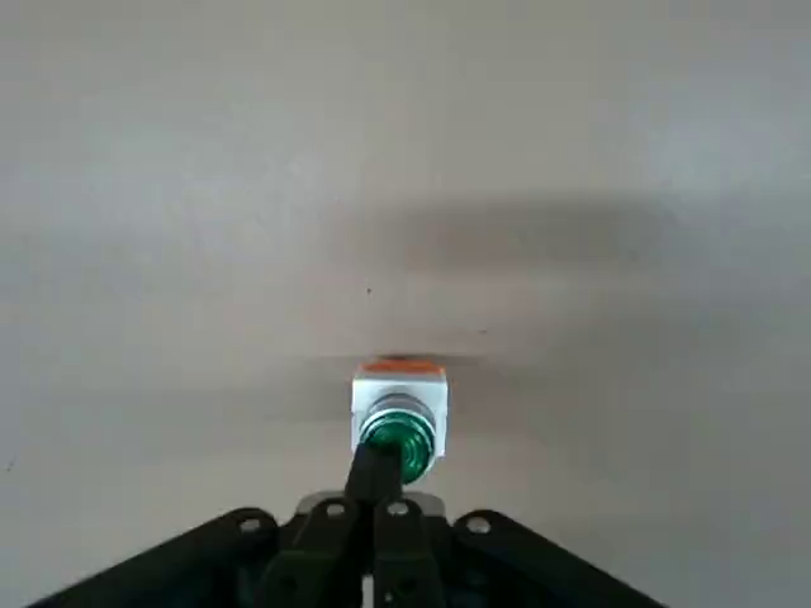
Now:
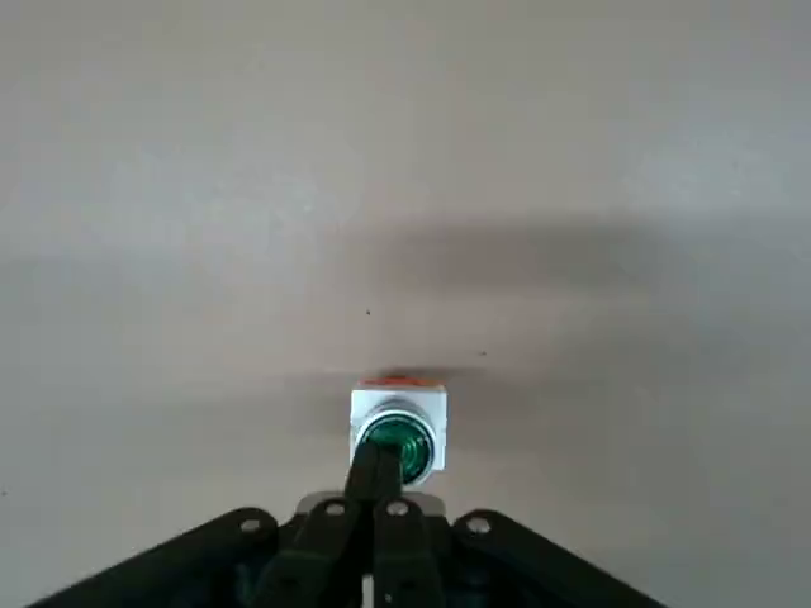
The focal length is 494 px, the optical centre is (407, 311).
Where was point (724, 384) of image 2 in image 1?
[725, 365]
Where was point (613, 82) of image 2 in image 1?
[617, 58]
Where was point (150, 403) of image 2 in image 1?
[146, 389]
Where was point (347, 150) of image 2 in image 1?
[345, 128]
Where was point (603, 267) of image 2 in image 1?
[605, 248]
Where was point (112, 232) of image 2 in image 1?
[104, 214]
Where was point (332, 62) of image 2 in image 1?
[329, 37]
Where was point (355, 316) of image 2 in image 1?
[354, 298]
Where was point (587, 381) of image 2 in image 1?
[588, 364]
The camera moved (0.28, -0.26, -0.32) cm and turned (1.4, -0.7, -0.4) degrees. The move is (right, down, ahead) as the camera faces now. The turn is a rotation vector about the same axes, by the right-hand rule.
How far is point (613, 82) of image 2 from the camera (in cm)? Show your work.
In image 1: (617, 58)
Lens distortion: small
Without the rotation = (617, 58) rotated by (-1.4, 0.7, 0.4) degrees = (623, 73)
Shift in x = 623 - 613 = 10 px
Pixels from centre = 623 - 407 = 216 px
Depth = (focal length * move right - pixels from centre * move ahead) / shift = (494 * 0.28 - 216 * (-0.32)) / 10 = (138.32 - (-69.12)) / 10 = 207.44 / 10 = 20.7 cm
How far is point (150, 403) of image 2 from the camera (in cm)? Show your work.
In image 1: (146, 389)
Lens distortion: small
Without the rotation = (146, 389) rotated by (-1.4, 0.7, 0.4) degrees = (152, 399)
Shift in y = 399 - 403 = -4 px, too small to triangulate
Depth ≈ 23.4 cm
